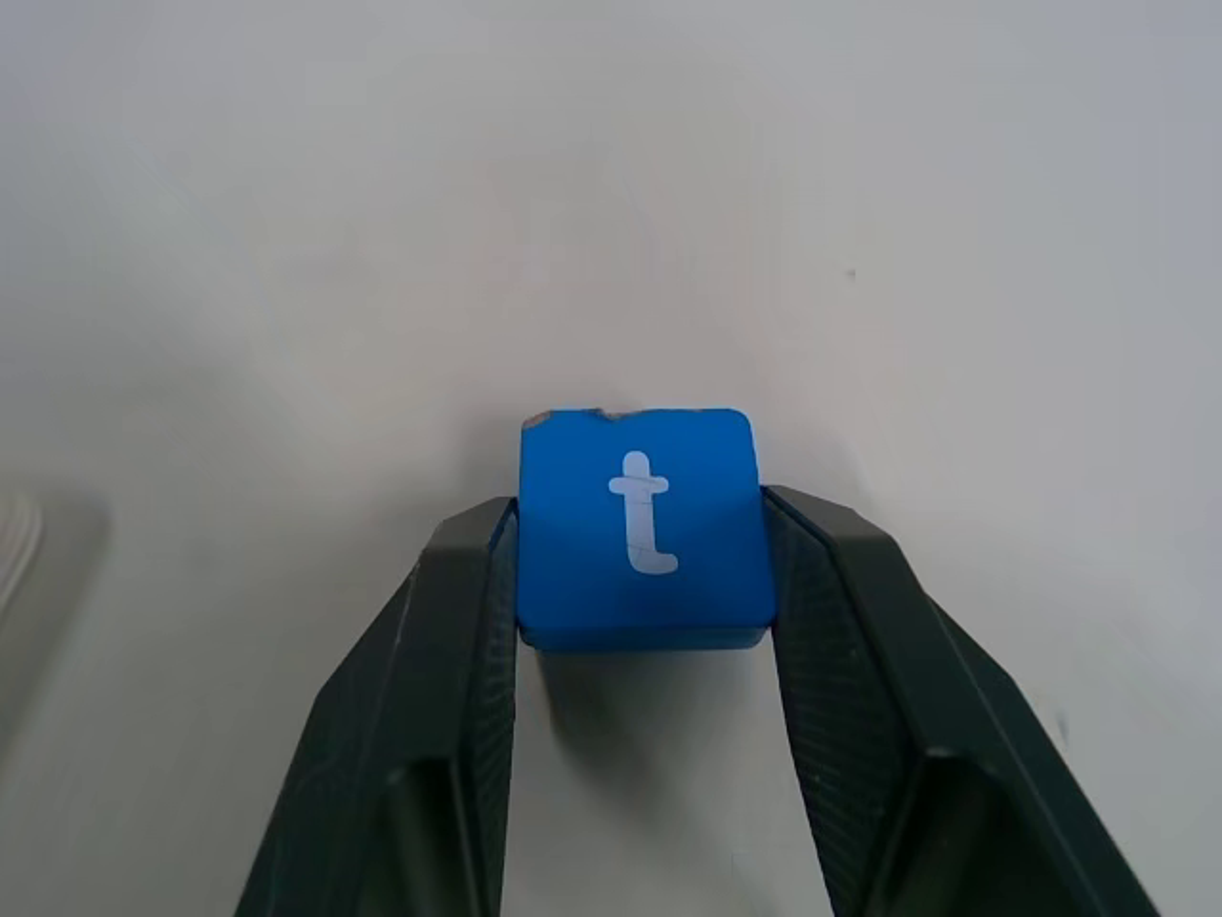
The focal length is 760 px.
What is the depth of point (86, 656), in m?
0.10
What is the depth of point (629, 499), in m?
0.10
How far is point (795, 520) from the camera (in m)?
0.09
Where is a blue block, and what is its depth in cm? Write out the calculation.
Location: (642, 539)
Opposite edges: (644, 414), (646, 649)
Size in the image = sqrt((646 - 644)^2 + (649 - 414)^2) = 235 px
True size: about 3.1 cm
Distance from the camera = focal length * true size / size in the image = 760 * 3.1 / 235 = 10.0 cm
